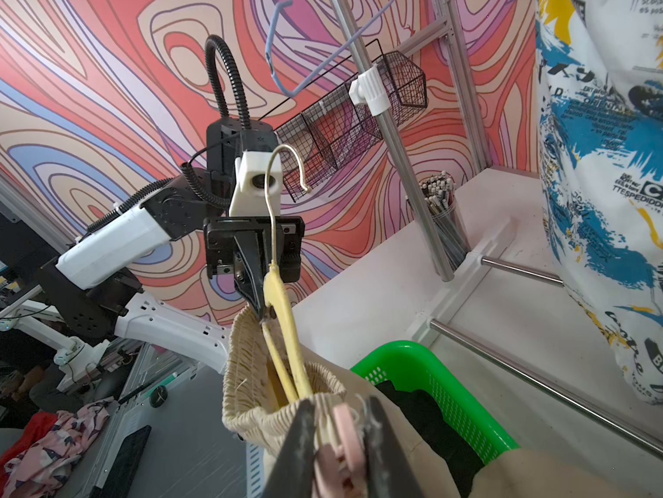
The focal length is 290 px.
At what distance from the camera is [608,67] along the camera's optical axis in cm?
22.1

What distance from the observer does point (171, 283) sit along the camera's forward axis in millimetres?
782

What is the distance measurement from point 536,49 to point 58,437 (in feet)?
4.71

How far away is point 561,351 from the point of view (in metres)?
0.41

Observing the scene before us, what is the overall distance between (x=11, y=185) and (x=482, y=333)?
952 millimetres

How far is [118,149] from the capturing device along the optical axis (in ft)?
2.11

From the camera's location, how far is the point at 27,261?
29.24 inches

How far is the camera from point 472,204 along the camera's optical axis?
29.74 inches

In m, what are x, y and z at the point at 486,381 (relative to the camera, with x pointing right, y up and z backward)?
(0.229, -0.183, -0.429)

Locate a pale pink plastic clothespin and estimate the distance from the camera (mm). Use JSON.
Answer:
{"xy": [347, 441], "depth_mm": 80}

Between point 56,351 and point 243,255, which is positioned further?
point 56,351

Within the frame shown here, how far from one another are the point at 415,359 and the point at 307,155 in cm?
52.4

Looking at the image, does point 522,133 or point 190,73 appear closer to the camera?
point 190,73

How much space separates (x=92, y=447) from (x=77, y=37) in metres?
1.05

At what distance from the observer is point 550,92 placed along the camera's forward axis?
0.936 feet

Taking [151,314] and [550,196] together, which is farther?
[151,314]

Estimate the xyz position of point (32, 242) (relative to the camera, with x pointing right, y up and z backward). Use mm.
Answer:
(-745, 14, -748)

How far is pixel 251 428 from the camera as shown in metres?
0.20
